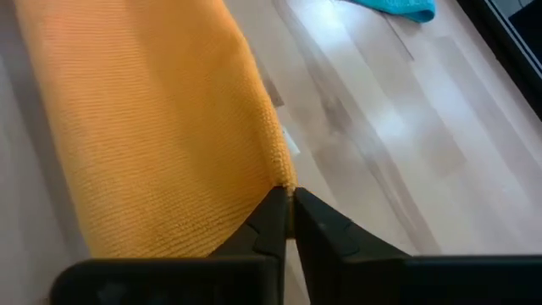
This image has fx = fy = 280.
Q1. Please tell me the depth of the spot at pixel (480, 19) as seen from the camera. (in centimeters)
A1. Close to 30.2 cm.

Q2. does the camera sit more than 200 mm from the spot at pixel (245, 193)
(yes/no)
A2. no

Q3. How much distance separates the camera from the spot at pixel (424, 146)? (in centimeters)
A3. Roughly 21.0 cm from the viewpoint.

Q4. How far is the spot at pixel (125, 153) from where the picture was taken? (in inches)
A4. I'd say 4.9 in.

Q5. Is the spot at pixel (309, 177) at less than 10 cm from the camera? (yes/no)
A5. no

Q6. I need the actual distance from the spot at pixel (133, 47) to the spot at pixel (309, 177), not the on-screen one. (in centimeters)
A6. About 12.0 cm.

